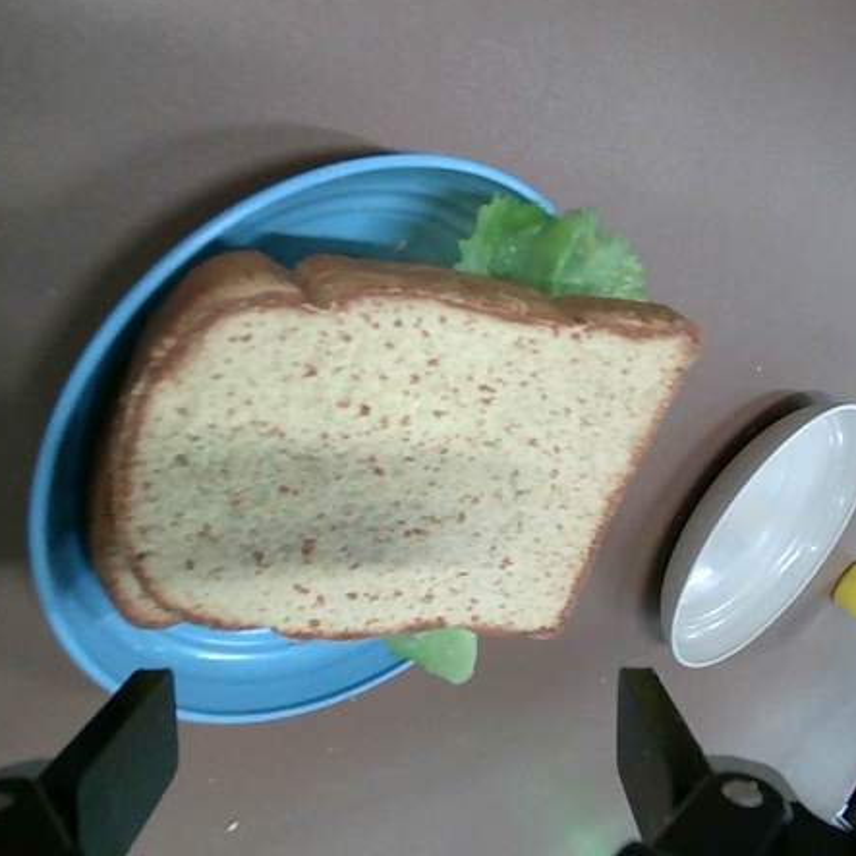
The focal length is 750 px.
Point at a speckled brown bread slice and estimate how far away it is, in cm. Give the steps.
Position in the image: (385, 460)
Opposite edges: (108, 430), (632, 472)
Size in the image = √((632 − 108)² + (472 − 430)²) = 526 px
True size ≈ 14.6 cm
Distance from the camera = focal length × true size ÷ size in the image = 750 × 14.6 ÷ 526 = 20.8 cm
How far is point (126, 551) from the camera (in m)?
0.191
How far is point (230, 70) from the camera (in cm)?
18.7
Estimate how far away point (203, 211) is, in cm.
19.9
